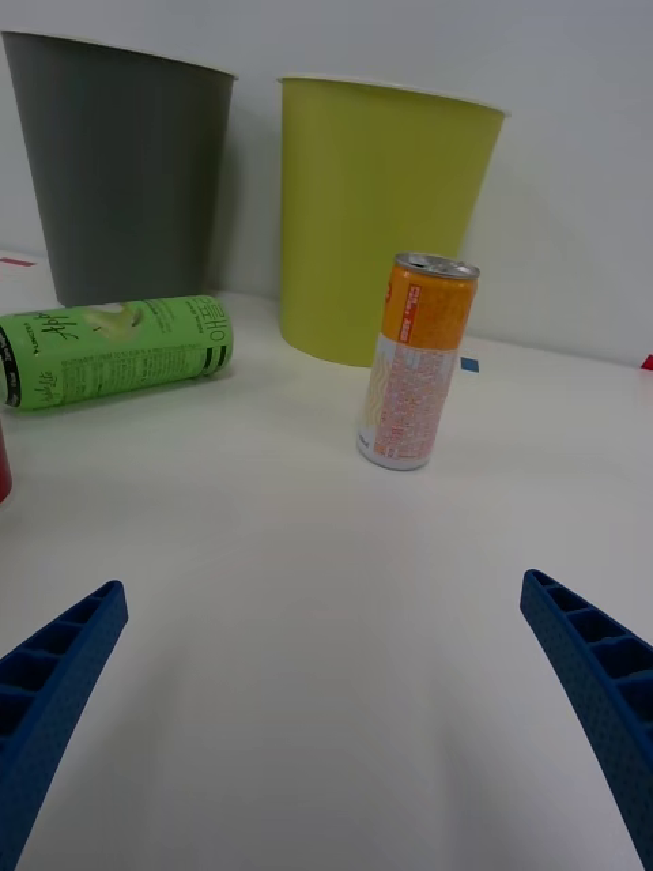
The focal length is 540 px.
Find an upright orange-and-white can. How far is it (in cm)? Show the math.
Pixel: (416, 362)
Edges: (386, 468), (439, 258)
Apparent span = sqrt((439 - 386)^2 + (468 - 258)^2) = 217 px
Actual span ≈ 13.7 cm
Depth = focal length * actual span / apparent span = 540 * 13.7 / 217 = 34.1 cm
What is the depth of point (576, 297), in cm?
62.2
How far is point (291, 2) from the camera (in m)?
0.52
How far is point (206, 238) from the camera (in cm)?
56.3
